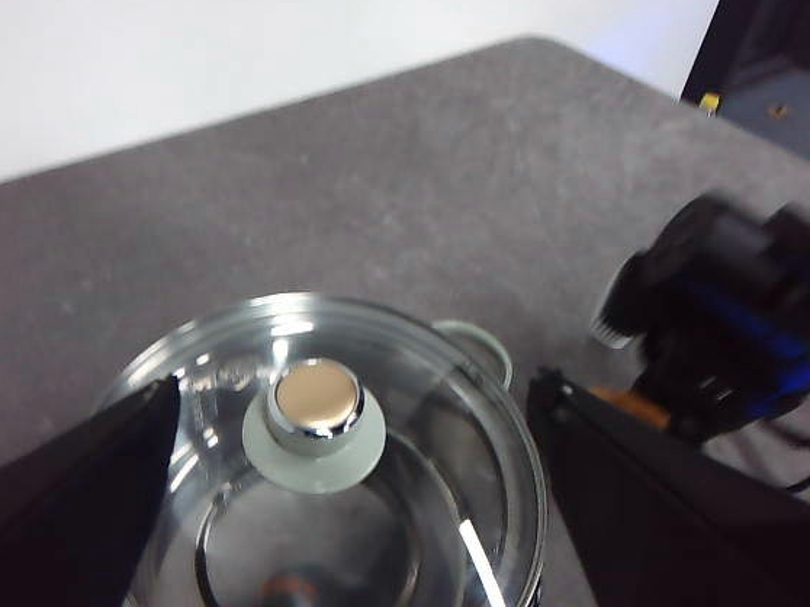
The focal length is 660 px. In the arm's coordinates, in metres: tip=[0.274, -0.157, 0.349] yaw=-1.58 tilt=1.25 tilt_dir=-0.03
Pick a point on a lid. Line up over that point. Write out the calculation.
Lid: pixel (330, 434)
Going straight down, the gripper lands: below the picture
Gap right in the picture ≈ -0.004 m
Gap up in the picture ≈ 0.096 m
Picture right, in the arm's axes = (cos(yaw), sin(yaw)) = (cos(-1.58), sin(-1.58)) = (-0.009, -1.000)
Picture up, in the arm's axes = (-sin(yaw), cos(yaw)) = (1.000, -0.009)
Move = gap right × picture right + gap up × picture up = -0.004 × (-0.009, -1.000) + 0.096 × (1.000, -0.009) = (0.096, 0.003) m
Target = tip + move = (0.274, -0.157) + (0.096, 0.003) = (0.370, -0.154) m
Length of the move = √(0.096² + 0.003²) = 0.096 m
Lined up to begin with (within 0.02 m)? 0.096 ≥ 0.02, so no
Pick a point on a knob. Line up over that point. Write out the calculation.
Knob: pixel (312, 404)
Going straight down, the gripper lands: below the picture
Gap right in the picture ≈ -0.013 m
Gap up in the picture ≈ 0.111 m
Picture right, in the arm's axes = (cos(yaw), sin(yaw)) = (cos(-1.58), sin(-1.58)) = (-0.009, -1.000)
Picture up, in the arm's axes = (-sin(yaw), cos(yaw)) = (1.000, -0.009)
Move = gap right × picture right + gap up × picture up = -0.013 × (-0.009, -1.000) + 0.111 × (1.000, -0.009) = (0.111, 0.012) m
Target = tip + move = (0.274, -0.157) + (0.111, 0.012) = (0.385, -0.145) m
Length of the move = √(0.111² + 0.012²) = 0.112 m
Lined up to begin with (within 0.02 m)? 0.112 ≥ 0.02, so no
